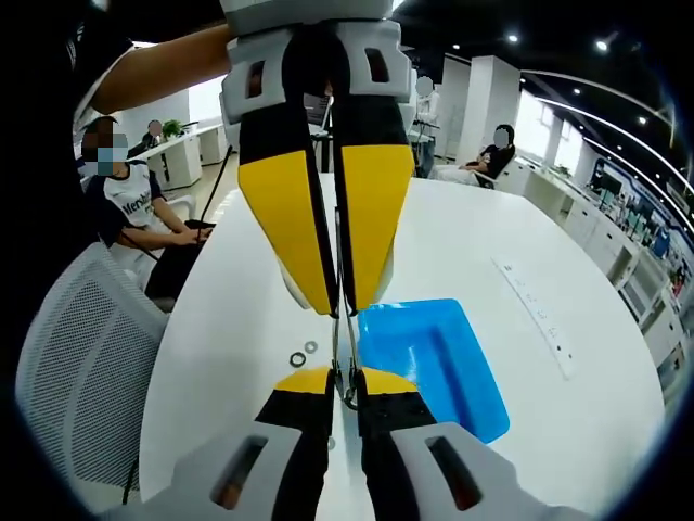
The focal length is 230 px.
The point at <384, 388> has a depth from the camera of 8.4 centimetres.
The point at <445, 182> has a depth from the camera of 75.4 centimetres.
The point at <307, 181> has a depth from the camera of 6.0 centimetres.
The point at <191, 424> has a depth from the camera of 15.0 centimetres.
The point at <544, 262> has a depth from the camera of 42.4 centimetres.
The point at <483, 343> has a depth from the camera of 26.1 centimetres.
